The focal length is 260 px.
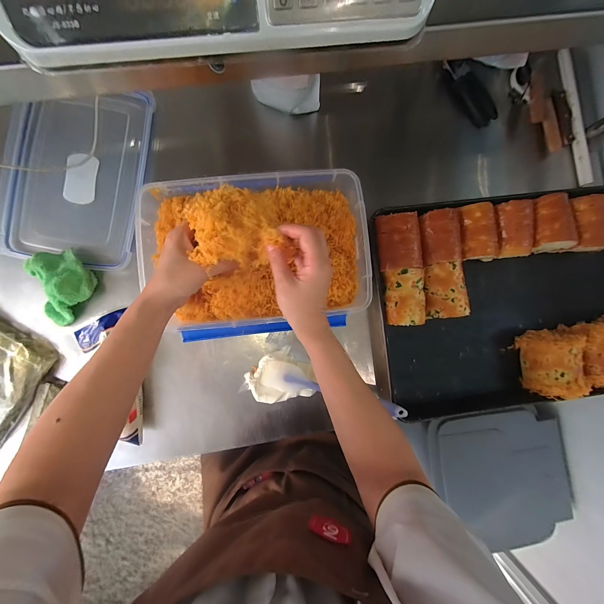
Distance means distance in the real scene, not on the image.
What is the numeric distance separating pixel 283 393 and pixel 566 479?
0.932 meters

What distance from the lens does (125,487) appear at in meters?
1.309

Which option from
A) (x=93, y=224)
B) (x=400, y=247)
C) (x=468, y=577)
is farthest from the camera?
(x=93, y=224)

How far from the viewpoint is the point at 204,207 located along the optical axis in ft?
0.991

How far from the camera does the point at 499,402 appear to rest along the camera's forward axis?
0.503m

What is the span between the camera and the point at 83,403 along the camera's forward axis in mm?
265

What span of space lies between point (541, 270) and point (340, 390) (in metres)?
0.563

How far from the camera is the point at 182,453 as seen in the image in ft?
1.649

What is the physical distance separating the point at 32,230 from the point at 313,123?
615 mm

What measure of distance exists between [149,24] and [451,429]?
990 mm

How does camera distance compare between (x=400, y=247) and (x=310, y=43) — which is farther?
(x=400, y=247)

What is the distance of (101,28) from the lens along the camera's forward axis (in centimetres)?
18.7

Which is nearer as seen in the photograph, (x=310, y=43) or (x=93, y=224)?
(x=310, y=43)

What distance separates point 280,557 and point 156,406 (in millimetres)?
416

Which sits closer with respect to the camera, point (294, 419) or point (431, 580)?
point (431, 580)

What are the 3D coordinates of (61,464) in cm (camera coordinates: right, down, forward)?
(-22.5, 15.2, 24.4)

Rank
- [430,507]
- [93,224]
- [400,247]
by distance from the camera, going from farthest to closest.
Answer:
[93,224] → [400,247] → [430,507]

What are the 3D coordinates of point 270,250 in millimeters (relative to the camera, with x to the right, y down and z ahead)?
(-38, -61, 310)

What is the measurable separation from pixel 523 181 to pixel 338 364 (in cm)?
75.3

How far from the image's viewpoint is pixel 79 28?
0.608 feet

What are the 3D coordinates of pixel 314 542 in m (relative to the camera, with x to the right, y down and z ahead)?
(0.011, 0.218, 0.235)

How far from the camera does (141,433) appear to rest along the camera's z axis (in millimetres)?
479

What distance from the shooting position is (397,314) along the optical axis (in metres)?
0.469
